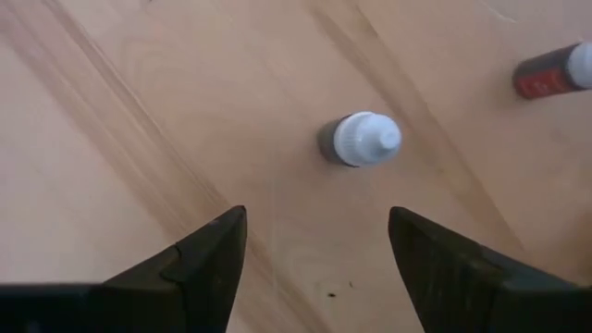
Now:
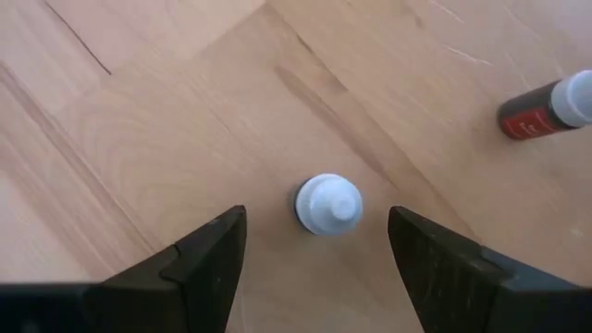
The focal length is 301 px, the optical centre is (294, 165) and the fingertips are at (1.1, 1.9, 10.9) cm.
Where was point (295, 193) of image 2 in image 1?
[332, 128]
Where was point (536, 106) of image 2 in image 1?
[552, 67]
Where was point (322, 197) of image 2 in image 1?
[370, 129]
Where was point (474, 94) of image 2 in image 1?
[496, 50]
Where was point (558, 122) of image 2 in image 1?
[570, 83]
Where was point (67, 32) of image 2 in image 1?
out of view
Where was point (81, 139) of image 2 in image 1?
[122, 64]
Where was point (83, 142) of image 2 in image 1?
[124, 68]
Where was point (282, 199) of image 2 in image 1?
[312, 134]
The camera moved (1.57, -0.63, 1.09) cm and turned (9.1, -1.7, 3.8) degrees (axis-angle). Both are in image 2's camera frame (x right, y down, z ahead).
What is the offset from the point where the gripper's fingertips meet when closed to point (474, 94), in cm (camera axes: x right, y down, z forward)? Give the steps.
In image 1: (496, 50)
Lens distortion: small, but there's too little parallax to triangulate reliably
Depth by eye ≈ 13.9 cm
Right of the camera = (x − centre x) × depth / focal length = (474 − 294) × 13.9 / 301 = 8.3 cm
Down from the camera = (y − centre y) × depth / focal length = (94 − 165) × 13.9 / 301 = -3.3 cm
From the fingertips = (right, down, depth) − fingertips = (8.3, -3.3, 13.9) − (1.1, 1.9, 10.9) = (7.2, -5.2, 3.0) cm
Between the fingers? no
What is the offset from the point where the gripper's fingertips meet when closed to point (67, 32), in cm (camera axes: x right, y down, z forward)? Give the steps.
In image 1: out of view, so can't triangulate
Depth by eye ≈ 12.1 cm
Right of the camera = (x − centre x) × depth / focal length = (67 − 294) × 12.1 / 301 = -9.1 cm
Down from the camera = (y − centre y) × depth / focal length = (32 − 165) × 12.1 / 301 = -5.3 cm
From the fingertips = (right, down, depth) − fingertips = (-9.1, -5.3, 12.1) − (1.1, 1.9, 10.9) = (-10.2, -7.2, 1.2) cm
Between the fingers? no
